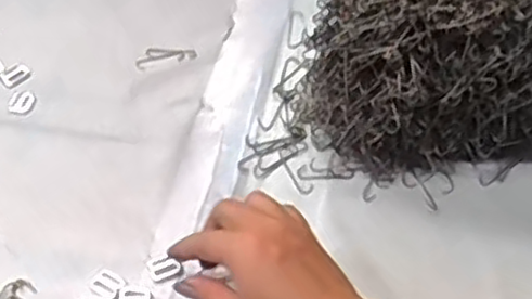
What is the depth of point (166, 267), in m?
0.507
